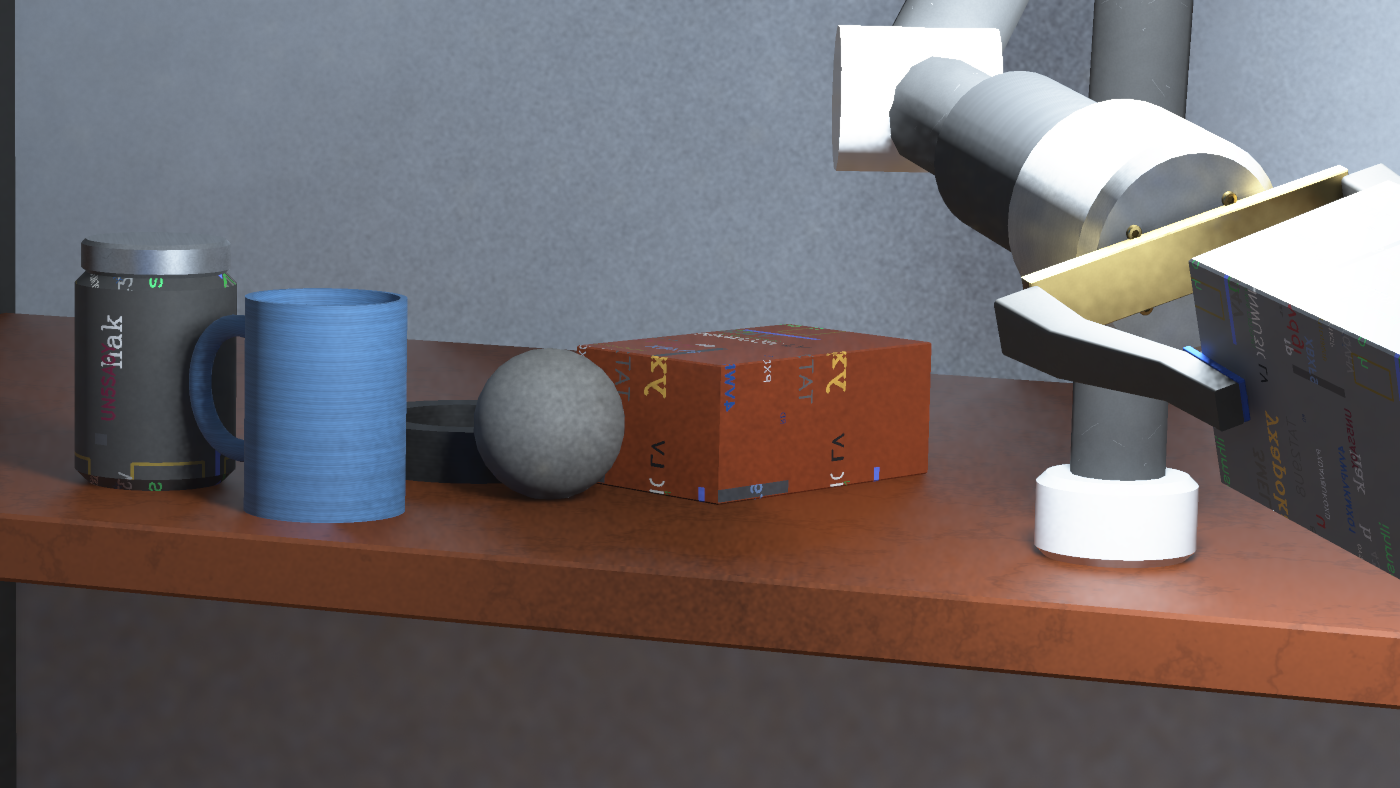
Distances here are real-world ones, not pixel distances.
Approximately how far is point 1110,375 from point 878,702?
3.773 feet

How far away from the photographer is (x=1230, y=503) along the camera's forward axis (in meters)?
1.759

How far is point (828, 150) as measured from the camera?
7.306 feet

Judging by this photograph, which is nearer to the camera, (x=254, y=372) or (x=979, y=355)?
(x=254, y=372)

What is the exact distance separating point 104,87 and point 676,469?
0.769 metres

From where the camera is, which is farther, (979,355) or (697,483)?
(979,355)

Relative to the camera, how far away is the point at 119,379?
1.715 meters

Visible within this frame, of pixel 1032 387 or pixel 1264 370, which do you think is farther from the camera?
pixel 1032 387

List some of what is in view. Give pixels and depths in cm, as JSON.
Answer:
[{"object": "ball", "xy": [549, 423], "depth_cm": 169.1}, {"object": "mug", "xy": [314, 403], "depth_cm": 164.5}]

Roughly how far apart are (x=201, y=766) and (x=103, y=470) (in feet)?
2.358

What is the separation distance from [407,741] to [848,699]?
0.288 metres

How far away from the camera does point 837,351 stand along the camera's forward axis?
177.4 cm

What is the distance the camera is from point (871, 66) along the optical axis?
1332 millimetres

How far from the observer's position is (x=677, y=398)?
173.4cm

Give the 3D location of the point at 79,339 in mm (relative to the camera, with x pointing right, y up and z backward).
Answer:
(-281, 25, -1730)

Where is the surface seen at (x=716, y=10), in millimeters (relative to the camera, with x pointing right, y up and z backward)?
(10, 225, -2239)

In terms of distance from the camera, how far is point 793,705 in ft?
7.464

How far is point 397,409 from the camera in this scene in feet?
5.470
